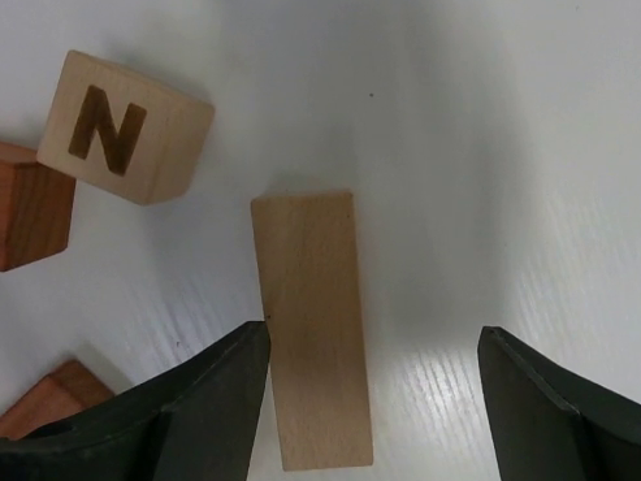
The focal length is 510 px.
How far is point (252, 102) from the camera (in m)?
0.154
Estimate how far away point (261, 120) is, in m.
0.155
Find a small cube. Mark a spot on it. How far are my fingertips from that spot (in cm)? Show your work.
Where the fingertips would meet: pixel (369, 339), depth ≈ 14.9 cm
Small cube: pixel (125, 134), depth ≈ 12.7 cm
Forward = object depth − fingertip depth = 12.7 − 14.9 = -2.2 cm
Right of the fingertips ≈ -6.0 cm
Down from the fingertips ≈ -5.4 cm
Distance = √(forward² + right² + down²) = √((-2.2)² + (-6.0)² + (-5.4)²) = 8.4 cm
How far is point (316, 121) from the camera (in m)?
0.156
